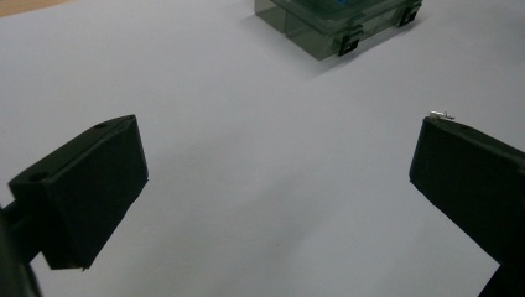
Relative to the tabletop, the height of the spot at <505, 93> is 0 mm.
